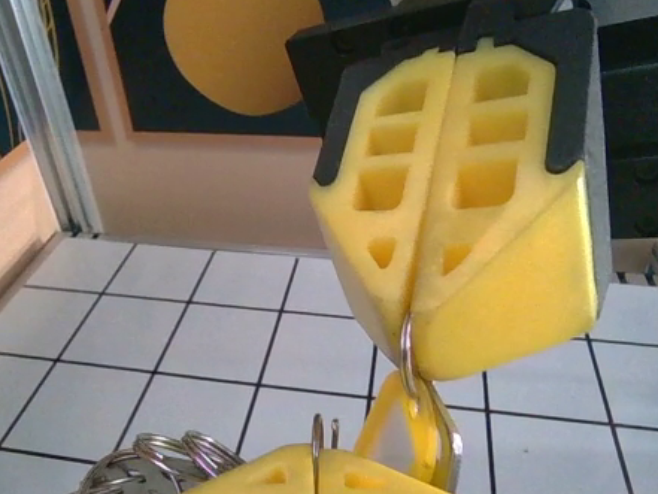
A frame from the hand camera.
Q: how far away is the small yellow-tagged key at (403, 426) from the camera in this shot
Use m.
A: The depth is 0.10 m.
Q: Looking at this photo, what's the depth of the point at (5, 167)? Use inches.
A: Looks like 26 in.
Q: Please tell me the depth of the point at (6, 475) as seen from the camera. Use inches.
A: It's 18 in away.
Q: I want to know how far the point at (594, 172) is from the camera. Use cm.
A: Estimated at 10 cm.
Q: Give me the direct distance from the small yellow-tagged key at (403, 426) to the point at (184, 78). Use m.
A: ~0.64 m
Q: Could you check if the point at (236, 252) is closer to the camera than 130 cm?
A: Yes
